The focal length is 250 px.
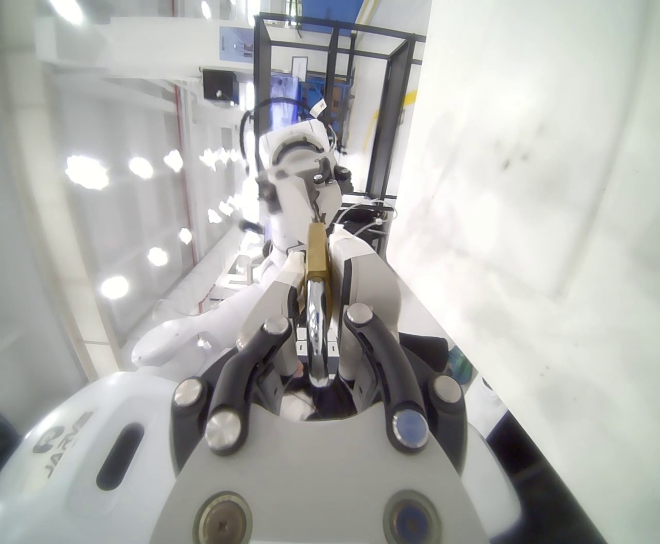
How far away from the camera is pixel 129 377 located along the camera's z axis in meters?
0.33

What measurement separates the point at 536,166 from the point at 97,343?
16.715 ft

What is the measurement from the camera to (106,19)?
2.70m

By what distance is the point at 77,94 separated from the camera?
2.80 m

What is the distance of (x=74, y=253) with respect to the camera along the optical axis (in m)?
3.06

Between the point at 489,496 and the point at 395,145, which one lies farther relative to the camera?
the point at 395,145

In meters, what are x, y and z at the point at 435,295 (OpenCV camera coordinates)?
(0.181, 0.058, 0.407)

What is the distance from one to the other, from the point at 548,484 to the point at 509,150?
0.65 m

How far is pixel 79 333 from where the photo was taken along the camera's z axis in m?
3.40

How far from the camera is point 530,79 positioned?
0.779 ft

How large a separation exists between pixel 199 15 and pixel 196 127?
1878mm

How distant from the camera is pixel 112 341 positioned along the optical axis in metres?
3.67

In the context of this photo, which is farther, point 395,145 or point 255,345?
point 395,145

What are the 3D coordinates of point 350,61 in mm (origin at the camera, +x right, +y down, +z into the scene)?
(281, -2308, 2779)

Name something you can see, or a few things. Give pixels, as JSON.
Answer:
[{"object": "shackle", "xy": [314, 329]}]

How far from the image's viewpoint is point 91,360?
3.57 meters

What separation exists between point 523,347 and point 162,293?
18.662ft

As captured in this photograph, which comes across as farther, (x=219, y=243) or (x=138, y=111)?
(x=219, y=243)
